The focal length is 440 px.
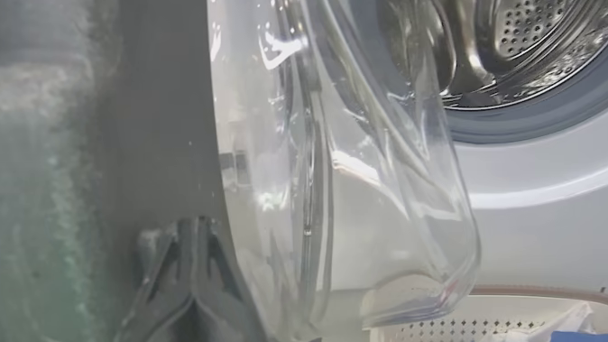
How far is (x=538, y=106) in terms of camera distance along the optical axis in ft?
1.868

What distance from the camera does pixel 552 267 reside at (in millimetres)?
637

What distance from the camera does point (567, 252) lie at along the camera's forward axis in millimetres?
623

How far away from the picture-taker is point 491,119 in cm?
57.4

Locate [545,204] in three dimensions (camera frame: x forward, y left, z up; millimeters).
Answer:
(591, -285, -42)

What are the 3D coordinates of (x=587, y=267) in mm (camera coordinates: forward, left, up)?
(634, -362, -126)

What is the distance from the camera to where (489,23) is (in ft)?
2.874

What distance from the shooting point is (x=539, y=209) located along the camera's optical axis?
0.595 m

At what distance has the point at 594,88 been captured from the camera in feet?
1.785

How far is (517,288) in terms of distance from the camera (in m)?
0.587

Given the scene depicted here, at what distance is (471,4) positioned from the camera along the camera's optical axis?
2.836 ft

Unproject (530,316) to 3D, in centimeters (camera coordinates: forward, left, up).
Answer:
(59.5, -27.7, -18.2)
